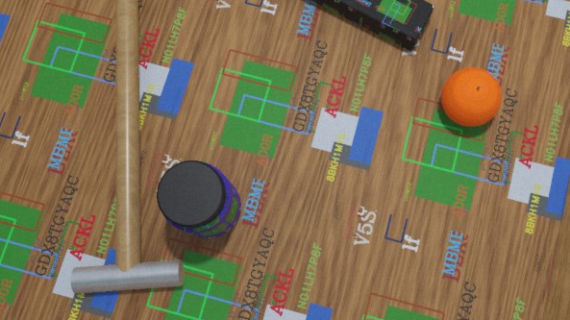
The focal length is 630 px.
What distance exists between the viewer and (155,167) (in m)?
0.712

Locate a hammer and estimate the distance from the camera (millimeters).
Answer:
(127, 173), 686 millimeters

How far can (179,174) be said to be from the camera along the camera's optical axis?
0.597m

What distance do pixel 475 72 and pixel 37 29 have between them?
49.9 cm

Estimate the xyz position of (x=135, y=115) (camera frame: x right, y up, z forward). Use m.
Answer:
(-0.163, 0.048, 0.704)

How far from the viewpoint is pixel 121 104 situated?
702 mm

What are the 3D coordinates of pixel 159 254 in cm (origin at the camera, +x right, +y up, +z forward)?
(-13.5, -10.1, 69.3)

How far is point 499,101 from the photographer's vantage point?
0.657 meters

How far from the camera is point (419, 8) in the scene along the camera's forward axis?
0.691m

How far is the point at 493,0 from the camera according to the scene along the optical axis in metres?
0.727

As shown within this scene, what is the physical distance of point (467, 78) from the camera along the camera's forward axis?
0.653m

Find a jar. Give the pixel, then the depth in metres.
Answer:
(198, 199), 0.591 metres

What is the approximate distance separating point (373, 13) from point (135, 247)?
1.176ft

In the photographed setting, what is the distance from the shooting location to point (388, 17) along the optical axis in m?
0.691

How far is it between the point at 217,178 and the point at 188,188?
0.092ft
